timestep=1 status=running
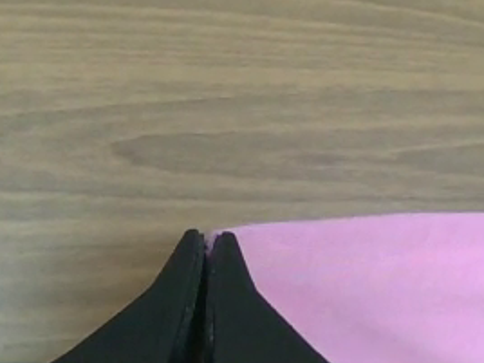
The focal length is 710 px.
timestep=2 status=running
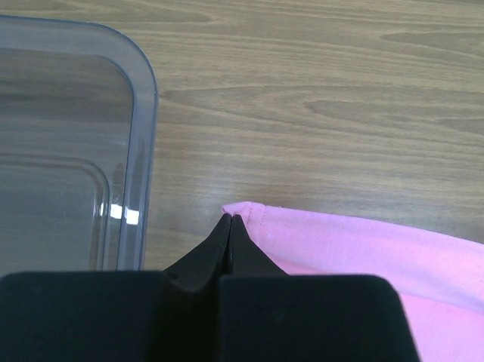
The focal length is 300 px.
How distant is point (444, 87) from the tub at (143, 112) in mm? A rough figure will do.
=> Looks like 247 millimetres.
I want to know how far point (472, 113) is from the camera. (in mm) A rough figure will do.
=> Close to 248 millimetres.
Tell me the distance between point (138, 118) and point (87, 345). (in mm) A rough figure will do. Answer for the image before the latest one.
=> 189 millimetres
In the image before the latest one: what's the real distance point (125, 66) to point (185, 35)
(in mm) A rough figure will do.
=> Roughly 27 millimetres in a straight line.
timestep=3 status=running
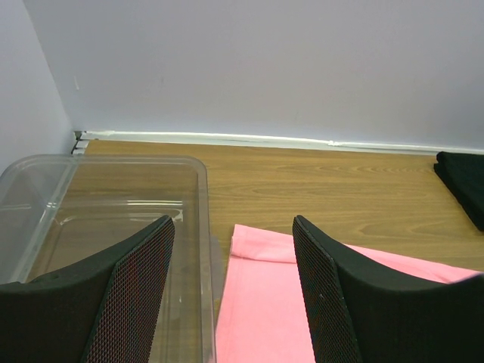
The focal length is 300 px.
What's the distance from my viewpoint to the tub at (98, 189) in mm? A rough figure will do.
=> 550 millimetres from the camera.
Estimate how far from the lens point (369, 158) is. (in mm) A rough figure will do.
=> Its depth is about 716 millimetres.
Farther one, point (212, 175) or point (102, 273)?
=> Point (212, 175) is more distant.
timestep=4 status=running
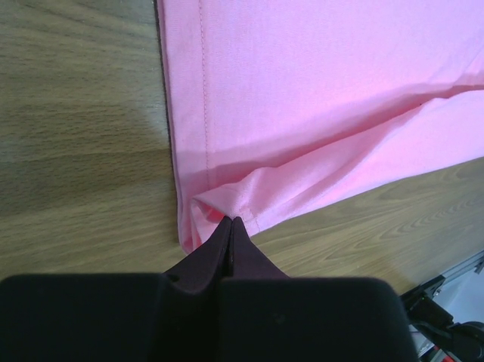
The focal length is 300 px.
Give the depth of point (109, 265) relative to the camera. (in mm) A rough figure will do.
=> It's roughly 177 millimetres from the lens.
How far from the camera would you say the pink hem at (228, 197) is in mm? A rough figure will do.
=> 181 millimetres or so.
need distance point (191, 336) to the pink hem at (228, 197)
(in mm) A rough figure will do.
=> They're about 127 millimetres apart.
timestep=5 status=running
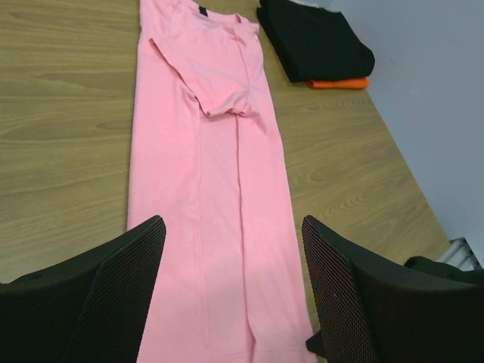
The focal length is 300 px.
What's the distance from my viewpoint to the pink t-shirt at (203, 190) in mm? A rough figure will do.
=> It's roughly 409 millimetres from the lens.
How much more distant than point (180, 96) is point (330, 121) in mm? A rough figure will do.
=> My estimate is 193 millimetres.
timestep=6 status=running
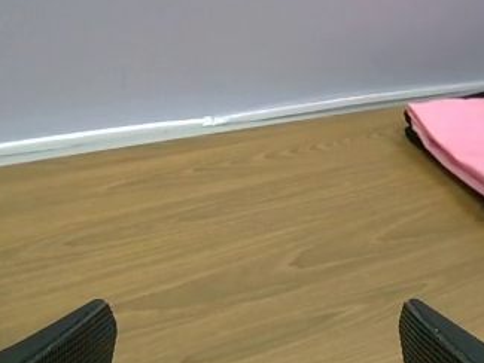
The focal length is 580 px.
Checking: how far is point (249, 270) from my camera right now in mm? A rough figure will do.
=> About 561 millimetres from the camera.
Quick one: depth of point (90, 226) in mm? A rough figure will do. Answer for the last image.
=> Looks like 586 millimetres.
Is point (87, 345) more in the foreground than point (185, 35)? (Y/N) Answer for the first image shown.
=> Y
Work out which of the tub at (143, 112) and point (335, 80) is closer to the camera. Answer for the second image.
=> the tub at (143, 112)
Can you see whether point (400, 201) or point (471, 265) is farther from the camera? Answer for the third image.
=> Point (400, 201) is the farther one.
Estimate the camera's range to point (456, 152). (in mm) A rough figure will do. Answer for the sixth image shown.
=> Close to 690 millimetres.
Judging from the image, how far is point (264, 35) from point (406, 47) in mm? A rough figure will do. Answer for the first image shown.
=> Roughly 63 millimetres in a straight line.
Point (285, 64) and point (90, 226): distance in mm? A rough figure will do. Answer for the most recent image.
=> Somewhere around 350 millimetres.
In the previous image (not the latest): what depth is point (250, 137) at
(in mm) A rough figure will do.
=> Roughly 493 millimetres from the viewpoint.
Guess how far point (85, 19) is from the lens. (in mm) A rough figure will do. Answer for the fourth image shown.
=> Close to 113 millimetres.
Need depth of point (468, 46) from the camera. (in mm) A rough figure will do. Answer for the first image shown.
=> About 307 millimetres from the camera.
